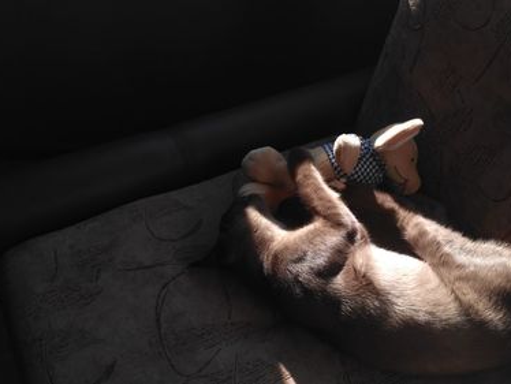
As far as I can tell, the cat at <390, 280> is 96cm from the camera.
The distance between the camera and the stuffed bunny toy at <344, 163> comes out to 104cm.
